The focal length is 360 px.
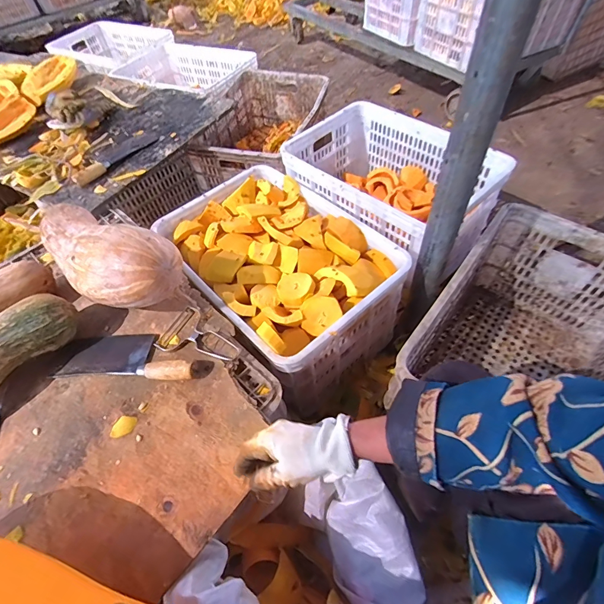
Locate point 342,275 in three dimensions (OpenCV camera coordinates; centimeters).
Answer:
(7.7, -5.1, 68.9)

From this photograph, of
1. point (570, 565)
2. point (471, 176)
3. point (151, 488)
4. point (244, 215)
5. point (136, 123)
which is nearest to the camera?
point (570, 565)

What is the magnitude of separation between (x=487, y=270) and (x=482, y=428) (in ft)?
2.330

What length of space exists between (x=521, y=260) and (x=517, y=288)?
0.313ft

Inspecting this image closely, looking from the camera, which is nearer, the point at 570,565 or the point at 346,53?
the point at 570,565

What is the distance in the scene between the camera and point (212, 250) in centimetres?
78.4

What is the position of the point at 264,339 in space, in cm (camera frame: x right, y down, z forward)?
(-6.6, 6.6, 63.0)

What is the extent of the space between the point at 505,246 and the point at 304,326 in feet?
1.824

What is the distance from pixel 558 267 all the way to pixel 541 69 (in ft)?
4.013

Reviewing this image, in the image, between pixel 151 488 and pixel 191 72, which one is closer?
pixel 151 488

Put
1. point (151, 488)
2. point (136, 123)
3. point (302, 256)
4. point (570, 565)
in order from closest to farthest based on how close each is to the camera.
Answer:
point (570, 565) → point (151, 488) → point (302, 256) → point (136, 123)

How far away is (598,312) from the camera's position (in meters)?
0.840

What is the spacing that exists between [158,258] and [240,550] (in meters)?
0.480

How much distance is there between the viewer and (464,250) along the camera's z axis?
993 millimetres

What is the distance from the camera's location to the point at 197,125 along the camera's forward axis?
1057mm

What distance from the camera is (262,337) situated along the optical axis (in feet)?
2.081

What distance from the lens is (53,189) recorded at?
2.958 ft

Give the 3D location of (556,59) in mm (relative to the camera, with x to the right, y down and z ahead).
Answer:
(1065, -1018, 1516)

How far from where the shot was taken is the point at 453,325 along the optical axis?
93.9 cm

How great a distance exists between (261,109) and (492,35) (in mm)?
1198

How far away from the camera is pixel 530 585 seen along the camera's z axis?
357 millimetres

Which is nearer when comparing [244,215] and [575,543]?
[575,543]

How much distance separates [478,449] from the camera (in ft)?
1.119
